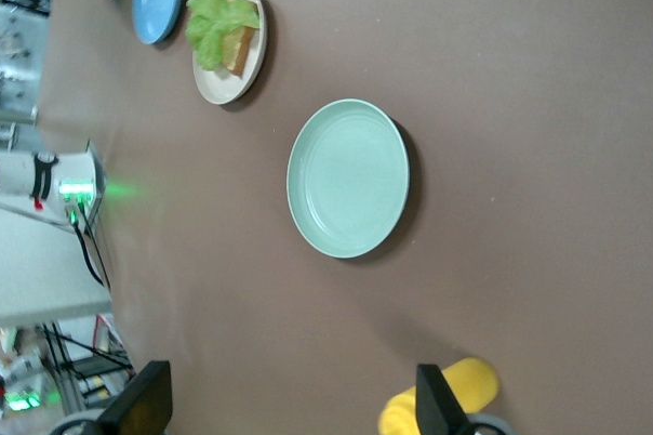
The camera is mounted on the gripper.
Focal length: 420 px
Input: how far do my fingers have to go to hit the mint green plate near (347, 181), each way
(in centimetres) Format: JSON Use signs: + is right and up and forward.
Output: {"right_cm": 4.4, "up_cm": 6.6, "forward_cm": 39.1}
